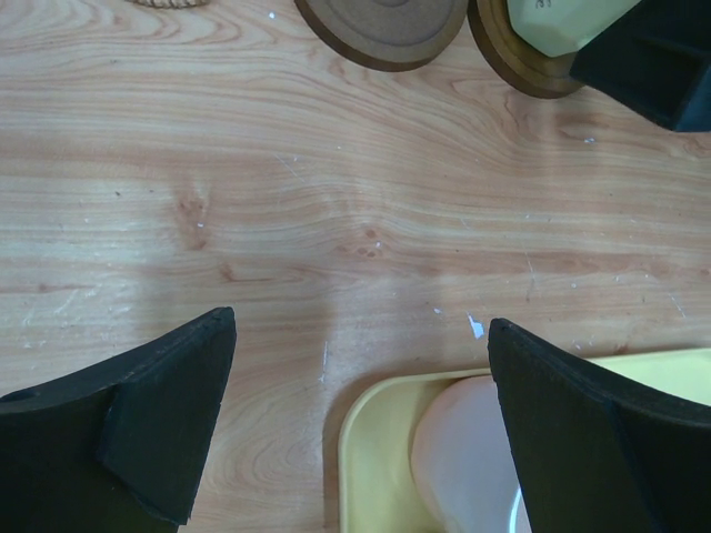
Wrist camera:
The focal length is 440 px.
Operator: I want to know how far point (36,36) is from the camera. No need to be exact. Use a full sentence.
Robot: Relative to the camera, point (36,36) sits at a depth of 191 mm.
Operator: How far from the camera would you say point (203,268) is? No need to be exact. Use a full sentence.
Robot: The scene depth at point (203,268) is 207 mm.
Operator: What's the distance to point (590,494) from the camera position? No need to be exact. Use a full sentence.
Robot: The range from the camera to point (590,494) is 82 mm.
Operator: What is the Euclidean distance between point (206,131) and point (36,36)? No need to be exact. Use a full sentence.
Robot: From point (206,131) to point (36,36) it is 80 mm.
Operator: is point (572,104) more distant from the lens than point (256,100)
(Y/N)
Robot: Y
Operator: Need depth of point (206,131) from the camera. No need to be exact. Use a full sentence.
Robot: In this image, the depth of point (206,131) is roughly 212 mm.
